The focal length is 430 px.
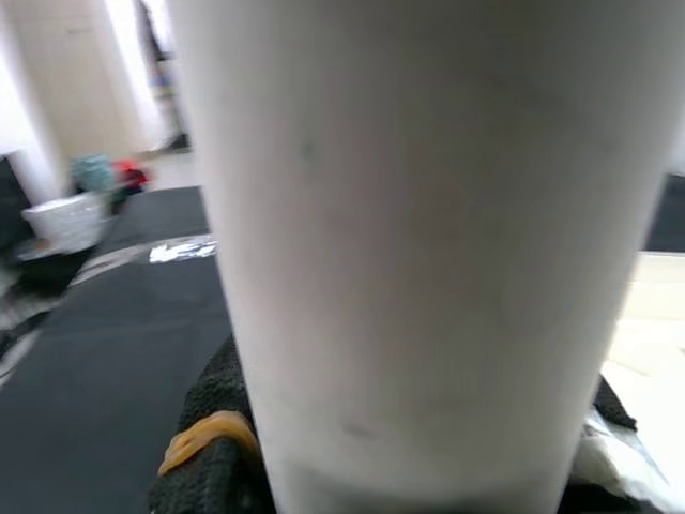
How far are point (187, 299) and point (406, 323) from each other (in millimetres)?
399

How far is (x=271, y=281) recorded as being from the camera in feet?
0.178

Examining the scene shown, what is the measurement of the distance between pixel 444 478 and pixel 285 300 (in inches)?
1.31

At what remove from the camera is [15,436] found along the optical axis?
0.939 feet

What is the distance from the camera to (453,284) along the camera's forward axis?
49 millimetres

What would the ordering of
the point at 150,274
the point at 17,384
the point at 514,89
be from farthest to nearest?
the point at 150,274 → the point at 17,384 → the point at 514,89

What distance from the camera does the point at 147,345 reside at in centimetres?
36.0

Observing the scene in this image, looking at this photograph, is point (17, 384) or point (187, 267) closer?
point (17, 384)

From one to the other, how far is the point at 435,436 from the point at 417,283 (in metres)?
0.023

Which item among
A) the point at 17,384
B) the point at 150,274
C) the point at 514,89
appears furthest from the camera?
the point at 150,274

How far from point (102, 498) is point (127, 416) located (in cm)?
5.9

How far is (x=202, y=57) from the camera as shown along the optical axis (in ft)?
0.157

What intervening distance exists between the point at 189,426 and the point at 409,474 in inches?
1.37

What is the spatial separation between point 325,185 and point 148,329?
380 mm

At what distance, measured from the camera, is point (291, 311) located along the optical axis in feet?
0.179

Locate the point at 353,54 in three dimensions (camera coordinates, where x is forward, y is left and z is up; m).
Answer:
(0.042, -0.001, 0.019)

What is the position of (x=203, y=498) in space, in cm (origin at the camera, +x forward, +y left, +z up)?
(6.1, 2.0, -3.5)

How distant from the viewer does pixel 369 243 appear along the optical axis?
0.159 ft

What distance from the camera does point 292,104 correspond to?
46 millimetres

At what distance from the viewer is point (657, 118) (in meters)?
0.046

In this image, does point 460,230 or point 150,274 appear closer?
point 460,230

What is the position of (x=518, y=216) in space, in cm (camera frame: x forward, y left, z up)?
(4.7, -1.9, 0.4)

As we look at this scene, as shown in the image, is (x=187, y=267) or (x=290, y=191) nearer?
(x=290, y=191)
